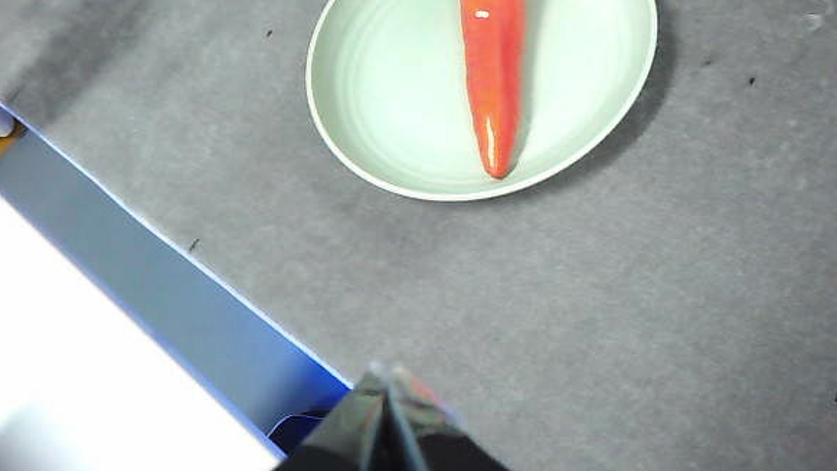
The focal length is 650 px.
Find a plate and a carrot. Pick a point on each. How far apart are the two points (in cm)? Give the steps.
Plate: at (383, 64), depth ≈ 41.0 cm
Carrot: at (493, 2), depth ≈ 35.9 cm
Gap across the image ≈ 6.3 cm
Depth gap = 41.0 − 35.9 = 5.1 cm
Distance = √(gap across the image² + depth gap²) = √(6.3² + 5.1²) = 8.1 cm
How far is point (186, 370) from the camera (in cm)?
39.4
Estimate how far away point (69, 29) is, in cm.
50.4
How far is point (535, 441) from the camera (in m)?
0.31
